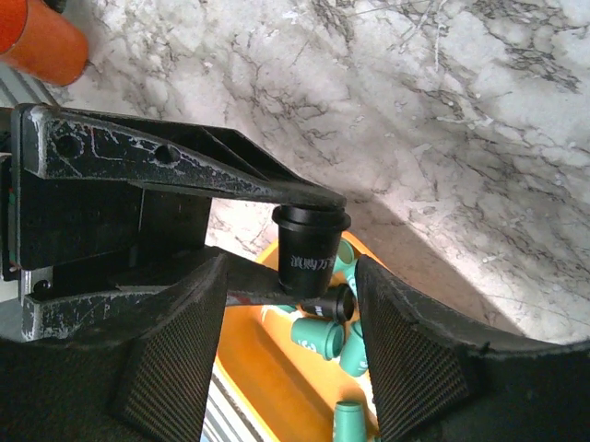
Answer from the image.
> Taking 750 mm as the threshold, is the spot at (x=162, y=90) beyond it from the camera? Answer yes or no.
No.
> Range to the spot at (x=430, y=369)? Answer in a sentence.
The camera sees the spot at (x=430, y=369) at a depth of 65 mm.
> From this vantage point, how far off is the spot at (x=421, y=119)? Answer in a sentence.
From the look of it, the spot at (x=421, y=119) is 336 mm from the camera.
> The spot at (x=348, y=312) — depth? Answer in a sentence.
The distance from the camera to the spot at (x=348, y=312) is 318 mm.
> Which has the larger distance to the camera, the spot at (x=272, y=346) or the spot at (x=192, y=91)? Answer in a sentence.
Comparing how far the spot at (x=272, y=346) and the spot at (x=192, y=91) are from the camera, the farther is the spot at (x=192, y=91).
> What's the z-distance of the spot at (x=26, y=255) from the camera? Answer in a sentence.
Measured from the camera, the spot at (x=26, y=255) is 132 mm away.
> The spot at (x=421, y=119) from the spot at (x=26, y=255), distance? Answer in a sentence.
As the crow flies, the spot at (x=421, y=119) to the spot at (x=26, y=255) is 317 mm.
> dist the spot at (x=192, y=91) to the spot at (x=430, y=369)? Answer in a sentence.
The distance from the spot at (x=192, y=91) to the spot at (x=430, y=369) is 420 mm.
